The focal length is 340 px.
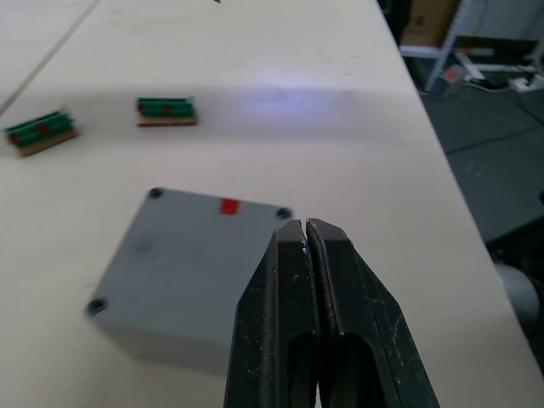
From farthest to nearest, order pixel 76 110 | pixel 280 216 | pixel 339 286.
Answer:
pixel 76 110 → pixel 280 216 → pixel 339 286

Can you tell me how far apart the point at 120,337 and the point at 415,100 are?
1.081 feet

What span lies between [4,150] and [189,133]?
140 mm

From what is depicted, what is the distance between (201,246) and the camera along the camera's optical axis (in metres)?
0.149

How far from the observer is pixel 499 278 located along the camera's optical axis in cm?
21.0

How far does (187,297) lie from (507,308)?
0.619 feet

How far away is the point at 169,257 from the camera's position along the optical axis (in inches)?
5.70

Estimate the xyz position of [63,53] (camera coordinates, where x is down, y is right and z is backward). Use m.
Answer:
(-0.158, -0.220, -0.346)

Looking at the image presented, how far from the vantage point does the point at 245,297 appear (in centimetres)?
6.8

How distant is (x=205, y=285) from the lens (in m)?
0.137

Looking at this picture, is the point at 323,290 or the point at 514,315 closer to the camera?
the point at 323,290

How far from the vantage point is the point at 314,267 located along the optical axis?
76 millimetres

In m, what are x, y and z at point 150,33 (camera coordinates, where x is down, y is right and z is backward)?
(-0.198, -0.141, -0.383)

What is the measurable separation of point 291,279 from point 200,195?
0.365 ft

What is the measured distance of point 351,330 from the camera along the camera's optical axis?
0.058 metres

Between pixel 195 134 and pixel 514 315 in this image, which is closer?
pixel 514 315

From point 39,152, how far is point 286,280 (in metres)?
0.265

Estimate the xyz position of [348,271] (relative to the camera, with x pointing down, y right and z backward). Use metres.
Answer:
(0.014, 0.016, -0.069)

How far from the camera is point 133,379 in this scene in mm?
159

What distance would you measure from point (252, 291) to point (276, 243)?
0.013 m

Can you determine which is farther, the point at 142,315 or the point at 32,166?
the point at 32,166

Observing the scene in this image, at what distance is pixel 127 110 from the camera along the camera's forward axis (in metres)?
0.292

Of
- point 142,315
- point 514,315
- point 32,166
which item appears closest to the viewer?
point 142,315
